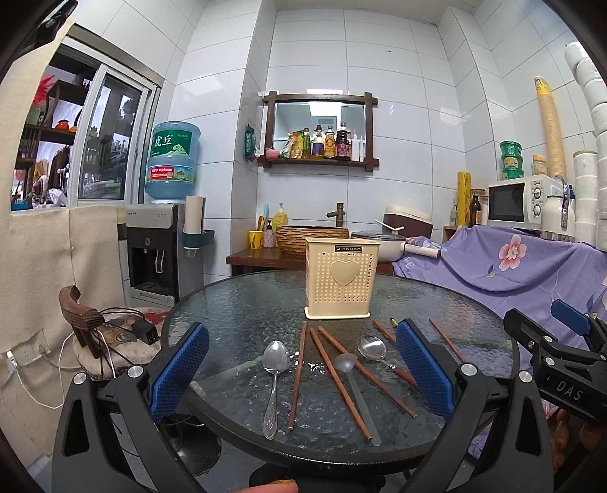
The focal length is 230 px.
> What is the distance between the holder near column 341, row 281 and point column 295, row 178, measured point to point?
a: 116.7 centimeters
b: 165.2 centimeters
a
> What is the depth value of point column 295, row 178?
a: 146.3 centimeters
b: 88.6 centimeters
a
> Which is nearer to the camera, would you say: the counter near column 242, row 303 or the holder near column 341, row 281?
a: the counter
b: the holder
b
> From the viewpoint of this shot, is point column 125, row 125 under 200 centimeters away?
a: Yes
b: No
a
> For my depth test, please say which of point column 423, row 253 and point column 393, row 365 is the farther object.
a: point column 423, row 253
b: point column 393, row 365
a
